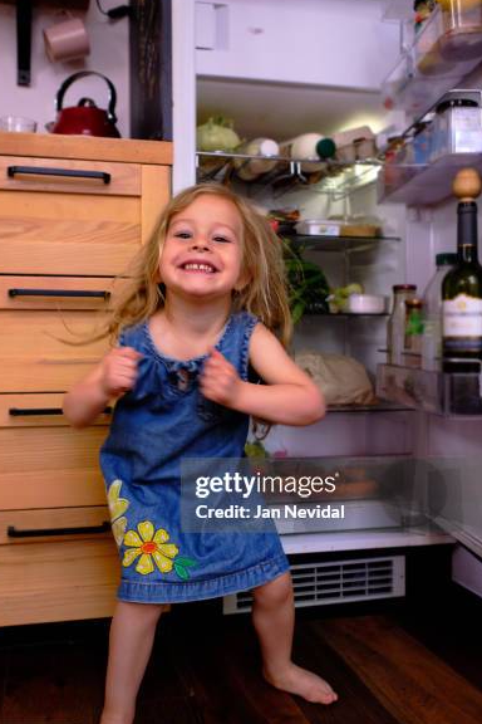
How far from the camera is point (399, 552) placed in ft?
4.98

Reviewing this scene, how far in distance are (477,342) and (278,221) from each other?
62 cm

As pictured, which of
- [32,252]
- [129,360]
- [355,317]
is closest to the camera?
[129,360]

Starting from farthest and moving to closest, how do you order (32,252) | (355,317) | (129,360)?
(355,317) > (32,252) > (129,360)

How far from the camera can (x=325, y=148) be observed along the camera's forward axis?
5.12 ft

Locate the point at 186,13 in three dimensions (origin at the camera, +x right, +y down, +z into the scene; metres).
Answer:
(-0.11, -0.68, 1.32)

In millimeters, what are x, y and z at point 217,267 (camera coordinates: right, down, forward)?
(-37, -152, 1077)

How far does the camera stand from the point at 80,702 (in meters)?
1.09

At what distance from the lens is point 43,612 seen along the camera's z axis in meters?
1.25

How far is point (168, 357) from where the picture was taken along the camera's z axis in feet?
3.64

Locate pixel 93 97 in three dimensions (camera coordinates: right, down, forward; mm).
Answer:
(-412, -738, 1877)

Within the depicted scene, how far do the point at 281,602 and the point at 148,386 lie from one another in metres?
0.42

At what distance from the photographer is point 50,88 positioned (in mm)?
1841

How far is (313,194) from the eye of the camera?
186 cm

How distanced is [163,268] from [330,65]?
0.82 meters

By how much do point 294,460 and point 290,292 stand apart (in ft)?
1.36

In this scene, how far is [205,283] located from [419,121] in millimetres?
691

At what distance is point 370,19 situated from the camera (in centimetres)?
165

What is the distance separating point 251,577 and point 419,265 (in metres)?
0.92

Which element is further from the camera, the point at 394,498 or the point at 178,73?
the point at 394,498

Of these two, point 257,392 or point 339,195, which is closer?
point 257,392

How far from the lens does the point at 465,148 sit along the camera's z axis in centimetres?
124

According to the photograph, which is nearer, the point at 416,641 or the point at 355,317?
the point at 416,641
